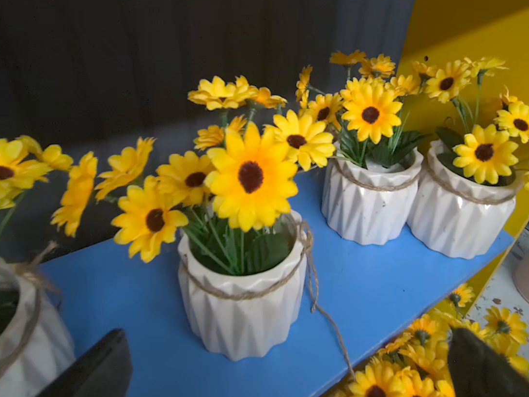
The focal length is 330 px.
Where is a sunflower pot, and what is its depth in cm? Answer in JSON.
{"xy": [370, 195], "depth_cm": 29.3}
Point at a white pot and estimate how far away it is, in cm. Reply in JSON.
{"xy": [457, 225], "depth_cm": 29.9}
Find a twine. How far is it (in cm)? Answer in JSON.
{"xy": [305, 233], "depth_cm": 22.4}
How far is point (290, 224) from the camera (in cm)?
23.1
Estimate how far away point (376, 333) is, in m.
0.257
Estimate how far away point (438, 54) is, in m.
0.368
